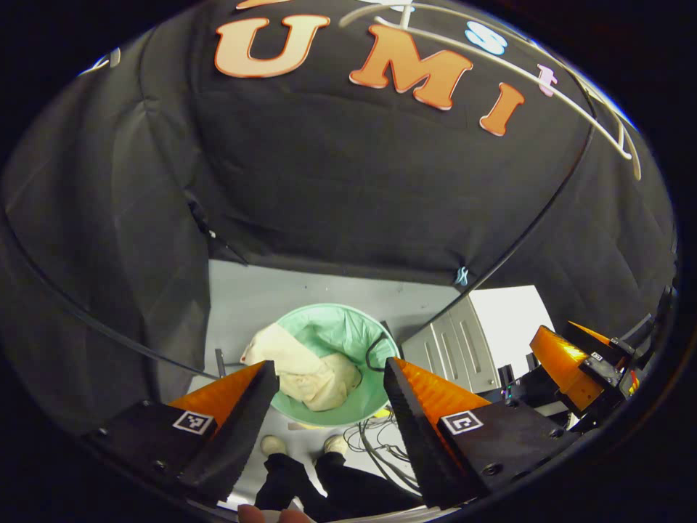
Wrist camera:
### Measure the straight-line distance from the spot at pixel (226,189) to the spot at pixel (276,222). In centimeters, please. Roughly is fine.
28 cm.

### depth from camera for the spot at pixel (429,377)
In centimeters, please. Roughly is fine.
12 cm.

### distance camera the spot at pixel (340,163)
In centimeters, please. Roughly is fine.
75 cm.

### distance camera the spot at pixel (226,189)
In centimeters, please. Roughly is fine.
84 cm.

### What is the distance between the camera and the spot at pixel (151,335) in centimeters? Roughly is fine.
61 cm.

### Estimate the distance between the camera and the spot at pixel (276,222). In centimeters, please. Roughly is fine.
98 cm.

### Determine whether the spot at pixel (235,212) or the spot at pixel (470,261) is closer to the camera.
The spot at pixel (235,212).

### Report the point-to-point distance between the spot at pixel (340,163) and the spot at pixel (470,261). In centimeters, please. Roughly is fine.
117 cm.

